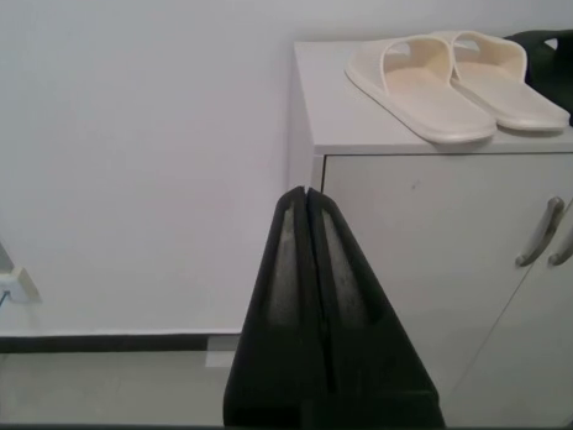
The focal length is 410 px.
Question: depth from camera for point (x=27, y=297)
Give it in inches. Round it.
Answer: 31 in

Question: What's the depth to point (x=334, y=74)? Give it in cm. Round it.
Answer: 44 cm

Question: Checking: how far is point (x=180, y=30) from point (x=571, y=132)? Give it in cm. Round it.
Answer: 45 cm

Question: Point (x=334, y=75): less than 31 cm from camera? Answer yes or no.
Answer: No

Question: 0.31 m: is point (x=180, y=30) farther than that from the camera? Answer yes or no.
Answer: Yes

